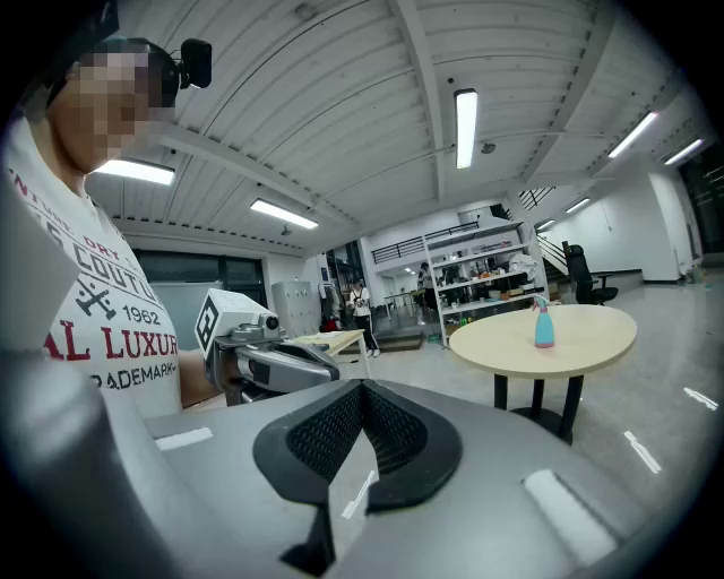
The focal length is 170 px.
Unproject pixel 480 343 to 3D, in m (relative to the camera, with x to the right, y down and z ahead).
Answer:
(0.603, 0.253, 0.753)

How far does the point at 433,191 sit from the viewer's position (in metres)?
2.945

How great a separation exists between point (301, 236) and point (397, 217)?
2.297 m

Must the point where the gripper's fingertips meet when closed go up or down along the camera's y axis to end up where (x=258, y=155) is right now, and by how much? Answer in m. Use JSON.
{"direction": "up", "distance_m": 1.582}

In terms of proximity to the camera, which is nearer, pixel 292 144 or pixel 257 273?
pixel 292 144

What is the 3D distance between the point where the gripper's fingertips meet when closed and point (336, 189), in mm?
2930

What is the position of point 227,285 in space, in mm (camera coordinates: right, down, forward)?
(-2771, -169, 3004)

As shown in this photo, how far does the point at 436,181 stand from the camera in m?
2.615

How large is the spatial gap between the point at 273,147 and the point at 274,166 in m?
0.299

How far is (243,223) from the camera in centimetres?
259.7

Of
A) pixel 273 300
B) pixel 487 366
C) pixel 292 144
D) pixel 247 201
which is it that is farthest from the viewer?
pixel 273 300

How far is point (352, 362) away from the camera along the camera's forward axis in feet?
9.912

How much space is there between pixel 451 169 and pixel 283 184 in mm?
2587

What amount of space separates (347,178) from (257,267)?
2.943 m

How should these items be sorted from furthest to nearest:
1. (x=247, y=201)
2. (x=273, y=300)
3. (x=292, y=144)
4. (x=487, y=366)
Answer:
(x=273, y=300) > (x=247, y=201) > (x=292, y=144) > (x=487, y=366)

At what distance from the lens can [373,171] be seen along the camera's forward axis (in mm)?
2183

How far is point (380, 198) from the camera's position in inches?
116.74

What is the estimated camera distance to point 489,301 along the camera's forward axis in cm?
254.5

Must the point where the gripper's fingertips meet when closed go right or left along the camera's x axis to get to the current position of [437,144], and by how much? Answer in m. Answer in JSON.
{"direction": "right", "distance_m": 0.895}

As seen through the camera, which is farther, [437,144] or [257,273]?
[257,273]

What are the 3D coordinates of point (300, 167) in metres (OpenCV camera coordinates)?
(-0.780, -1.594, 1.808)

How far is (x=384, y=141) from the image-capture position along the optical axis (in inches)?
64.98

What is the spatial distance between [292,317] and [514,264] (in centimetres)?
435.0

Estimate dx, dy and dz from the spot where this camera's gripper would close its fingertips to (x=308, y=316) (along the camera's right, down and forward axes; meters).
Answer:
(-1.254, 0.474, 3.783)

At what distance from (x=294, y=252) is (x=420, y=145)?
12.355 ft

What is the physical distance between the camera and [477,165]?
2.133m
